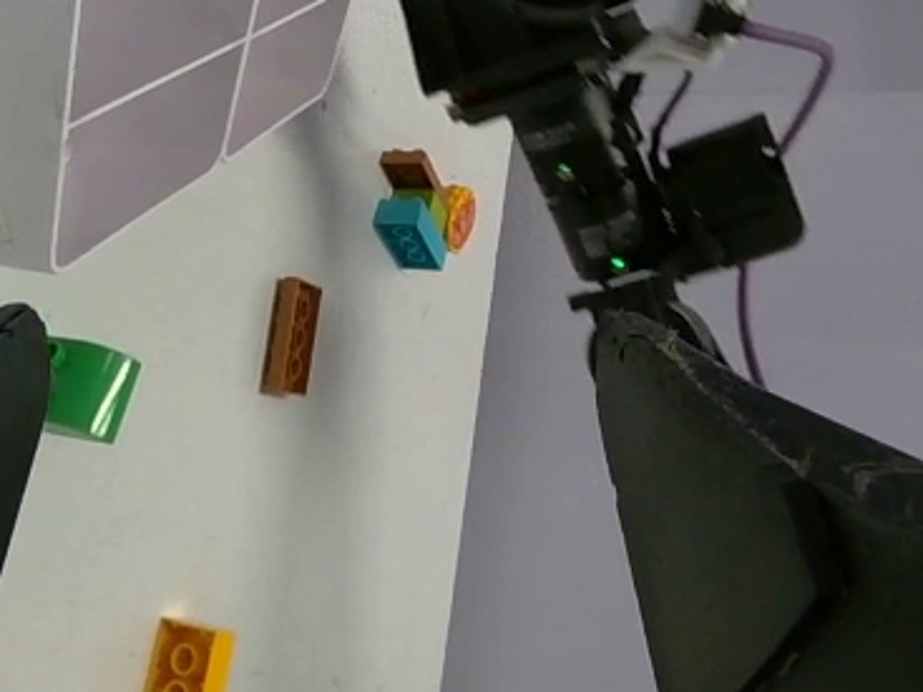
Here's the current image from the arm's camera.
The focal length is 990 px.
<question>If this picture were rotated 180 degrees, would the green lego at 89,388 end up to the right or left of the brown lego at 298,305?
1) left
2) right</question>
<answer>2)</answer>
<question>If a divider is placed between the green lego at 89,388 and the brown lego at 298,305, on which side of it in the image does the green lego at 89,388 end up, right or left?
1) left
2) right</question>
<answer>1)</answer>
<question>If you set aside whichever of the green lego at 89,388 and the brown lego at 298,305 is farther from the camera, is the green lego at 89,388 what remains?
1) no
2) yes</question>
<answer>2)</answer>
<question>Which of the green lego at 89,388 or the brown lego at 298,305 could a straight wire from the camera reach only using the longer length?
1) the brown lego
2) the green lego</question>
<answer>1)</answer>
